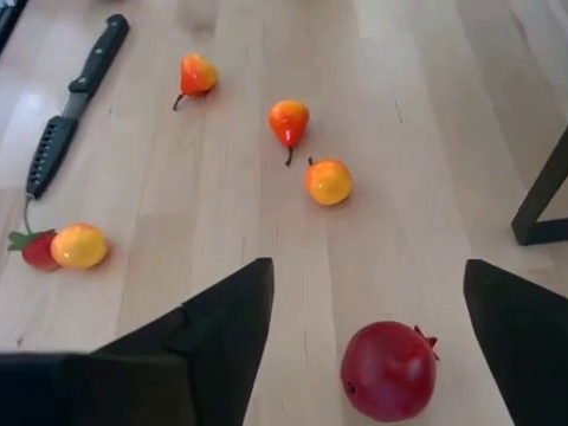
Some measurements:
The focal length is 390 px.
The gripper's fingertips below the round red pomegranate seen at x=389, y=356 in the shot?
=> No.
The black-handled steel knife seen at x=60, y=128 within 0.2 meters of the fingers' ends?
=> No.
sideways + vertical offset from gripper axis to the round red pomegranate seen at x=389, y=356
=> 0.015 meters right, 0.075 meters down.
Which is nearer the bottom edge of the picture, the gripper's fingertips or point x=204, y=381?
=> Point x=204, y=381.
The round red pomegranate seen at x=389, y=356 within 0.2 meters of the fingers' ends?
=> Yes.
